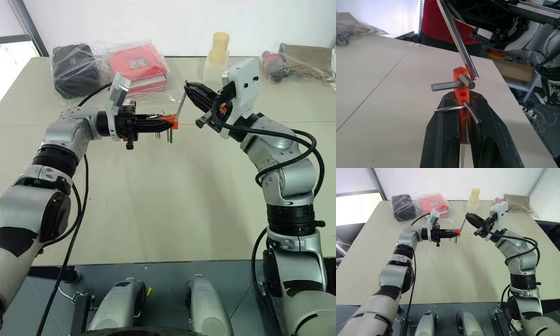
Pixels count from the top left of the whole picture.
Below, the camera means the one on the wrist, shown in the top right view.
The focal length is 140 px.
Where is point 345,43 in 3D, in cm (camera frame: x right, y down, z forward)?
(-35.4, -14.2, 46.7)

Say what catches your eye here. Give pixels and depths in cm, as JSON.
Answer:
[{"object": "hex key holder", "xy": [461, 91], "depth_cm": 8.1}, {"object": "loose hex key", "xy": [458, 44], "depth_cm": 8.7}]

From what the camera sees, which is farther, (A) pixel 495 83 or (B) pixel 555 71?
(A) pixel 495 83

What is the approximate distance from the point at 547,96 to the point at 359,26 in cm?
68.9

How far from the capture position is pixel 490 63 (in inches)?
26.30

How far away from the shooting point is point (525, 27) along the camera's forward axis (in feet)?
0.447

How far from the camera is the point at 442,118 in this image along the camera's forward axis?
6.7cm

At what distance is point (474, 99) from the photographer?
0.261 ft

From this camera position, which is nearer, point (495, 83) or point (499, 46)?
point (499, 46)

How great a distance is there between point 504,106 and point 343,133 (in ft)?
1.193

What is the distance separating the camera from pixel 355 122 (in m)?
0.237

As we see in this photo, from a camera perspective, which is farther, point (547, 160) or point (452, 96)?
point (547, 160)

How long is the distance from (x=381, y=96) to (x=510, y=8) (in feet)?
0.958

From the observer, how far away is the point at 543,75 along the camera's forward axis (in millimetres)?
231

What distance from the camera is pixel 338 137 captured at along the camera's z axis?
20.9 cm

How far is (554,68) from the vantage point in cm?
20.4

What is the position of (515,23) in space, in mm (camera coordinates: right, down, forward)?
(61, -56, 125)

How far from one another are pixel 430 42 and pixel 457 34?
2.478 ft
